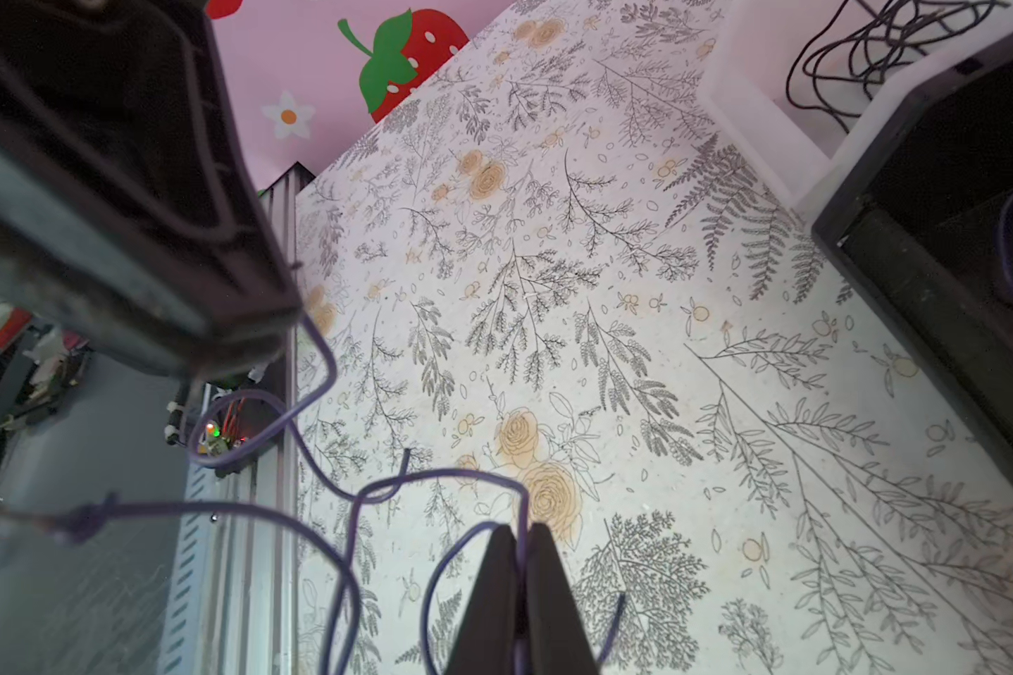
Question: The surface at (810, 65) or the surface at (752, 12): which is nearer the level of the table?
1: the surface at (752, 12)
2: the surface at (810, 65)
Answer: 2

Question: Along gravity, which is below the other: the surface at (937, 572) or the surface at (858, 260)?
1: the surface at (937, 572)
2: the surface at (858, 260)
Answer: 1

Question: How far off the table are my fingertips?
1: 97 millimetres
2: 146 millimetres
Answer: 2

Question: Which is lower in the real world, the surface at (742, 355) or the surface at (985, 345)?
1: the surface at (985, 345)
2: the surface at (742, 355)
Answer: 2

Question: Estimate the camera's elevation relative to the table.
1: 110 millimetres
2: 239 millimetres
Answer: 2

